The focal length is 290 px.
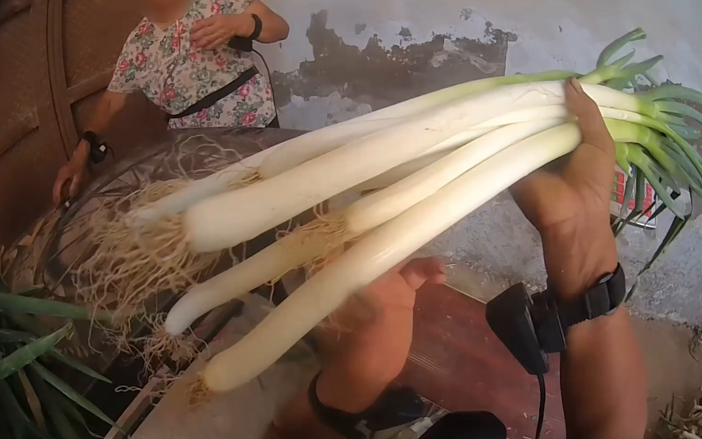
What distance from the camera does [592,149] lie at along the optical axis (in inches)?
5.33

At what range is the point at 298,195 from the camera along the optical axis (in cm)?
9.5

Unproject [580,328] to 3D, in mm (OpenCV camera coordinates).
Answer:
(154, 76, 138)

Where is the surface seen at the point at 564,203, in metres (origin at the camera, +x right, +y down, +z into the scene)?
(0.138, -0.011, 0.149)

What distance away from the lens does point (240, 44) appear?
63.0 cm

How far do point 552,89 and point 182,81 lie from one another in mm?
863

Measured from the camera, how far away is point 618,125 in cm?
15.4

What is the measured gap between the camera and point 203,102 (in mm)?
714

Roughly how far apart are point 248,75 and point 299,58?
37.8 centimetres

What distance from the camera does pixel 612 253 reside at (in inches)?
5.35

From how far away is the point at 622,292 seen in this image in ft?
0.419

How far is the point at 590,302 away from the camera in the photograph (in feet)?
0.435

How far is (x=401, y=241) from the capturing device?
5.19 inches

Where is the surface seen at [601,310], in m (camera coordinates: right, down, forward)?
(0.165, 0.062, 0.129)

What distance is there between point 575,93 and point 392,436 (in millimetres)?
871
